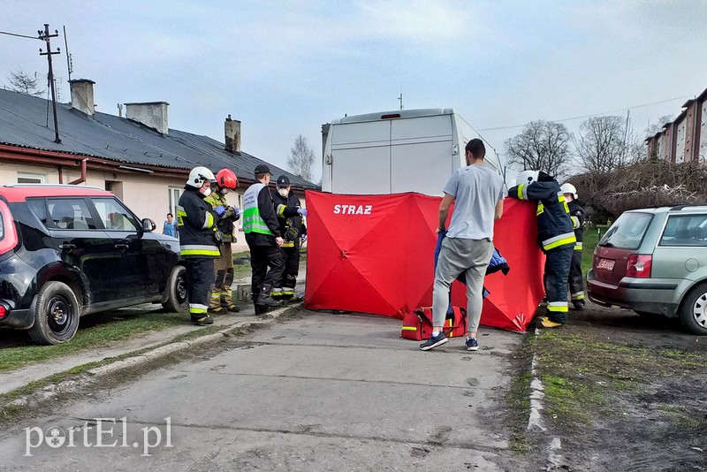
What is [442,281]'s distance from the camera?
5688mm

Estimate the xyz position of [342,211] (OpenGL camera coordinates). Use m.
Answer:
(-0.16, 0.35, -7.87)

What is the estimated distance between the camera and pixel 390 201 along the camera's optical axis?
751 cm

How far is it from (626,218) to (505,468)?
18.1 ft

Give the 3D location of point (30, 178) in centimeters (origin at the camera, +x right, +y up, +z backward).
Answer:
(-793, 142, -1335)

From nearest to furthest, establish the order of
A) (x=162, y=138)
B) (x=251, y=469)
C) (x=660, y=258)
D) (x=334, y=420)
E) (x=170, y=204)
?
(x=251, y=469), (x=334, y=420), (x=660, y=258), (x=170, y=204), (x=162, y=138)

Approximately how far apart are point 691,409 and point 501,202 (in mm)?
2643

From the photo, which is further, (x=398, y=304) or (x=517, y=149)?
(x=517, y=149)

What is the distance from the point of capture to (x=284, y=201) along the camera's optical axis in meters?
8.10

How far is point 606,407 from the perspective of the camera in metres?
3.93

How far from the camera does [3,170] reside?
12.6 meters

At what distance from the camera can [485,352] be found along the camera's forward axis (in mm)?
5648

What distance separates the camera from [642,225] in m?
6.95

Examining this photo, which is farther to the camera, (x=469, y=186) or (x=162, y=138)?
(x=162, y=138)

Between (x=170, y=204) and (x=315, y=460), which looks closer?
(x=315, y=460)

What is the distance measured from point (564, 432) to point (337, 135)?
662 centimetres

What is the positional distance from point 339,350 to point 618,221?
4519 mm

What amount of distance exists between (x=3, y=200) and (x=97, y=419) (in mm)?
3201

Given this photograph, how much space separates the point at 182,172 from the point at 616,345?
16.0 meters

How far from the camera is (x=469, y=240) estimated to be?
18.3 ft

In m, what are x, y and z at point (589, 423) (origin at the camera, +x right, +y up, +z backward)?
(1.57, -1.25, -3.62)

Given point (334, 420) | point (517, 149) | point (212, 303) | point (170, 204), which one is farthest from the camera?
point (517, 149)

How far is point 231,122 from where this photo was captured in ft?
99.5
